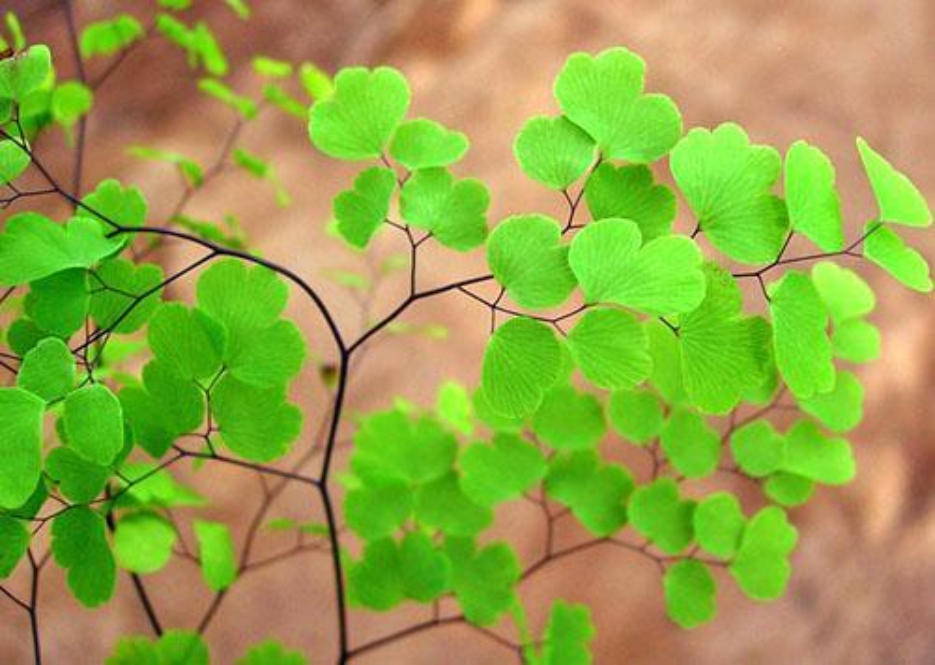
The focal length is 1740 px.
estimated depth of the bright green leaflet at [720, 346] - 16.9 cm
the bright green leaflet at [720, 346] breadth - 1.1 cm
